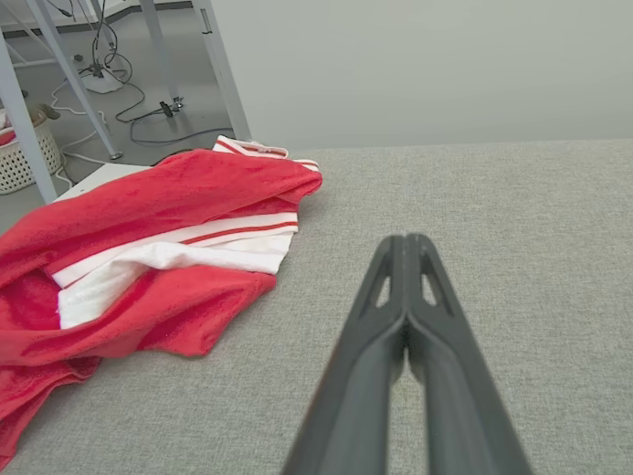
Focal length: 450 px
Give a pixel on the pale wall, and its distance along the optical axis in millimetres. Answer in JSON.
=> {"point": [579, 15], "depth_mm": 505}
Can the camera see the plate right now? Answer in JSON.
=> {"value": false}
